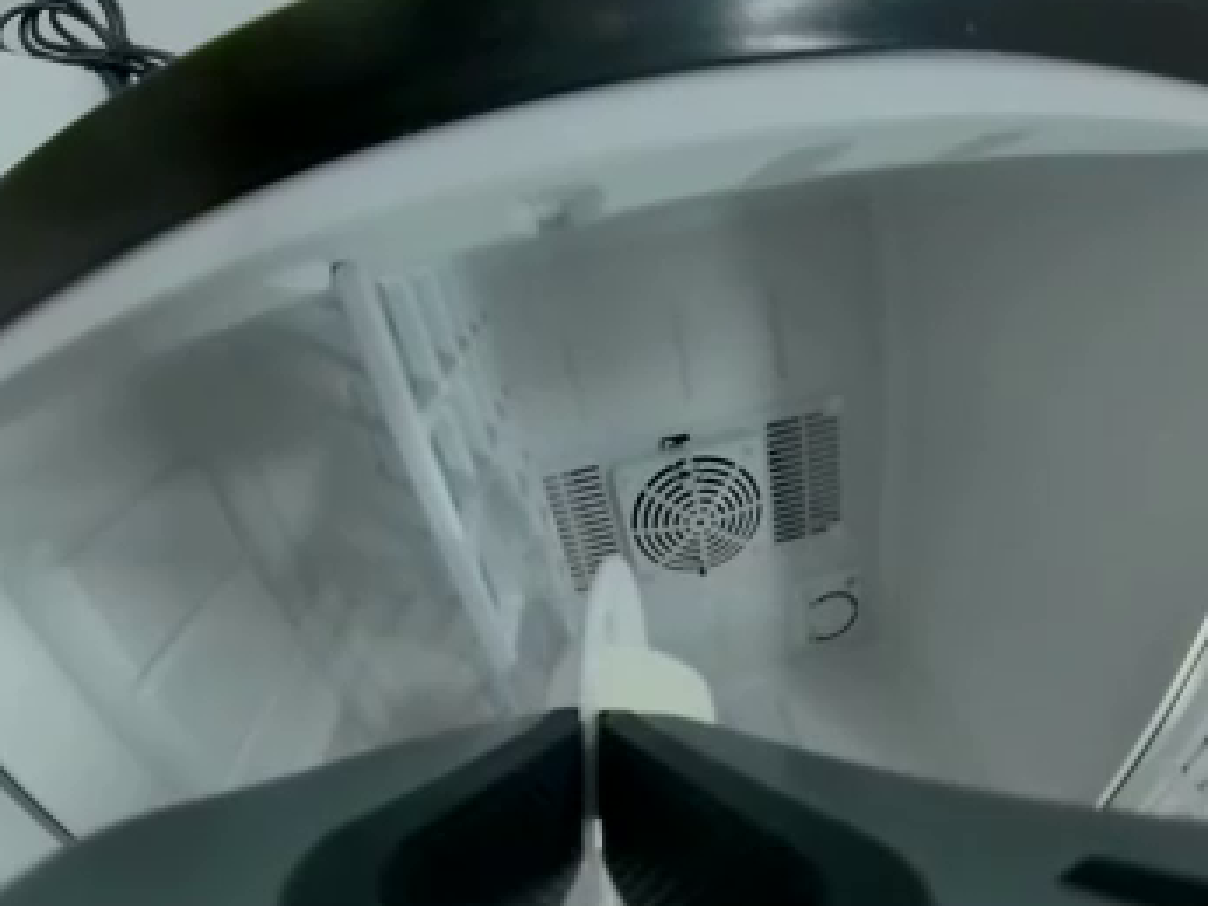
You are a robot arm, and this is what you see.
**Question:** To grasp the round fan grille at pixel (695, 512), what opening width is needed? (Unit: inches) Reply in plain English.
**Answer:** Measured across, the round fan grille at pixel (695, 512) comes to 3.2 inches.

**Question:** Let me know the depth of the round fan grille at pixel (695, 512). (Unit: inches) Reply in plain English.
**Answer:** The camera is separated from the round fan grille at pixel (695, 512) by 12.2 inches.

